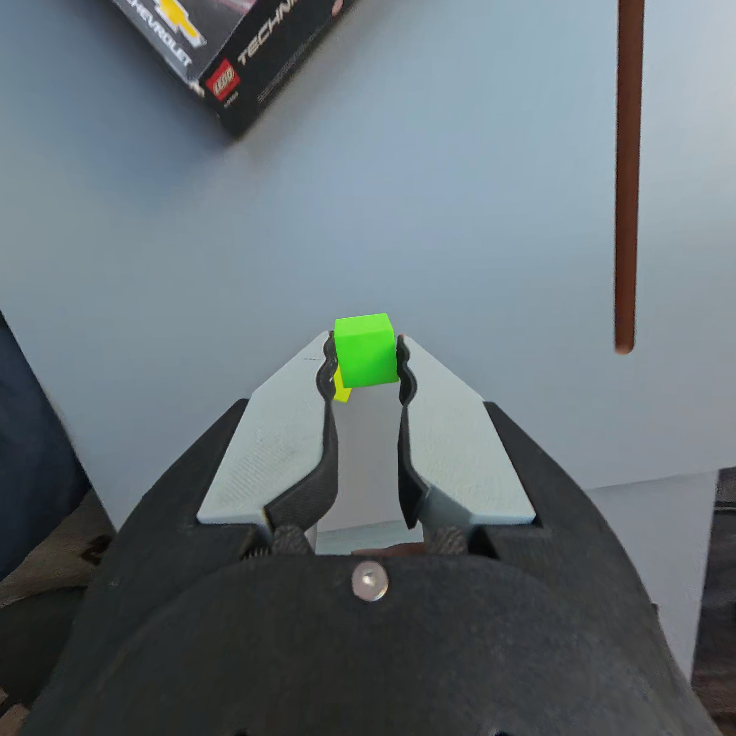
Question: what is distance of the green cube @ [364, 350] to the camera
Answer in cm.
Answer: 13.2 cm

Question: Find the depth of point [311, 710]. Answer in cm.
Answer: 3.8 cm

Question: Depth estimate for point [405, 45], please. Answer in cm.
Answer: 24.3 cm

Question: Between point [147, 313] and point [308, 71], which is nearer the lens?
Answer: point [308, 71]

